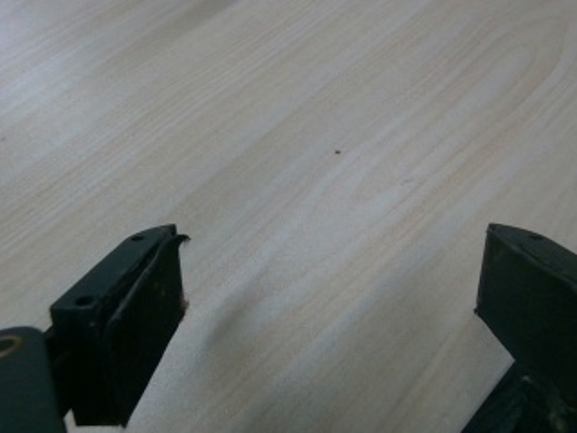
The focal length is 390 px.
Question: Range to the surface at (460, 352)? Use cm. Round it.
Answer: 11 centimeters or so.

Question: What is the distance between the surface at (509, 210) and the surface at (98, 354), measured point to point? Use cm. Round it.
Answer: I'd say 13 centimeters.

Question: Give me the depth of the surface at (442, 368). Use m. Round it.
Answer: I'd say 0.11 meters.

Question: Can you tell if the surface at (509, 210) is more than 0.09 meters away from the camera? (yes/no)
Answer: yes

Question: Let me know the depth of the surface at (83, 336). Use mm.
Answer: It's about 64 millimeters away.

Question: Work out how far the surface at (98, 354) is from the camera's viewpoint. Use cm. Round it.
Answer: Its depth is about 6 centimeters.

